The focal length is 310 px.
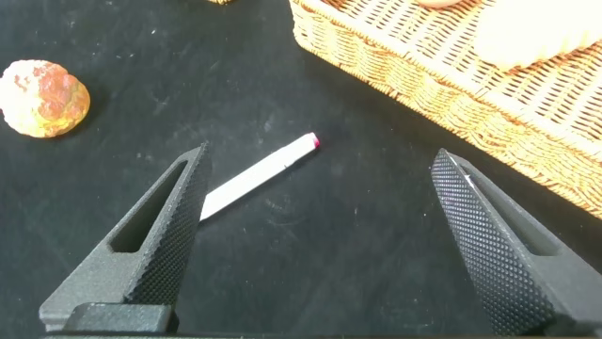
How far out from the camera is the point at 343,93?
295 mm

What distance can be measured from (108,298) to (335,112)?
9.93 inches

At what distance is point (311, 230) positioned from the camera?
0.871ft

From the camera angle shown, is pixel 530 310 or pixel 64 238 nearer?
pixel 530 310

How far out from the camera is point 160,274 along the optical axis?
0.08 meters

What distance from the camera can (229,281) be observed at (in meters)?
0.27

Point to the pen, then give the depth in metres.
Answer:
(259, 174), 0.277 metres

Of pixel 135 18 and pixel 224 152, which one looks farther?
pixel 135 18

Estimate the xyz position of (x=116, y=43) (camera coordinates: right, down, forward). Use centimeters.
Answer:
(-21.8, -15.4, 36.1)

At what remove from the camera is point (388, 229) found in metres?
0.26

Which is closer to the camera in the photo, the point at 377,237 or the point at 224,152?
the point at 377,237

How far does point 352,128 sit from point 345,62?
6.3cm

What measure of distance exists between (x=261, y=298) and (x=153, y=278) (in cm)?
19.6

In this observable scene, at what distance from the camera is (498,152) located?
9.75 inches

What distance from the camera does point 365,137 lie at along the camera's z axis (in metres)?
0.28

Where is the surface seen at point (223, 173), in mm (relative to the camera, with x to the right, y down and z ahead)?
(-72, 1, 292)

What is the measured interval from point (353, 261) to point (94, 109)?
0.32 meters

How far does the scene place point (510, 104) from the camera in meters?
0.20

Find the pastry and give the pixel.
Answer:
(44, 98)
